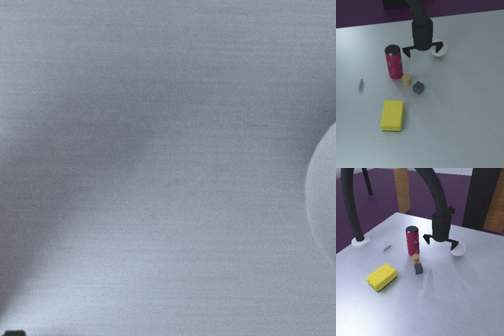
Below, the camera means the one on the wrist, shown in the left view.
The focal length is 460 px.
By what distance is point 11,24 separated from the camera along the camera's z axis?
0.490ft

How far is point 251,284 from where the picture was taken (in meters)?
0.190

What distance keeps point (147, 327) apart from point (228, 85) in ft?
0.366

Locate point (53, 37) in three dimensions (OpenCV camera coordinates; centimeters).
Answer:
(-3.7, -4.3, 15.1)

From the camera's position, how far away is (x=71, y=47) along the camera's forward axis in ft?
0.499

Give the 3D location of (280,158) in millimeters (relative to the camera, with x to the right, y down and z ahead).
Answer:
(42, -4, 167)

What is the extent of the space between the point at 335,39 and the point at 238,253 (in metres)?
0.089

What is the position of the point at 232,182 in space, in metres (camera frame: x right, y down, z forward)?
(0.024, 0.006, 0.171)

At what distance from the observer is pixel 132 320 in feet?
0.652

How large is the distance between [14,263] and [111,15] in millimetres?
106

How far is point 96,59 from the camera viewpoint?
0.153m

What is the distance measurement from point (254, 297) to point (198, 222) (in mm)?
45

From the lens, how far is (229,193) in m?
0.173

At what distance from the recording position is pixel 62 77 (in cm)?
15.6

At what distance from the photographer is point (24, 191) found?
0.174 m

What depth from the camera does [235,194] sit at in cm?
17.3
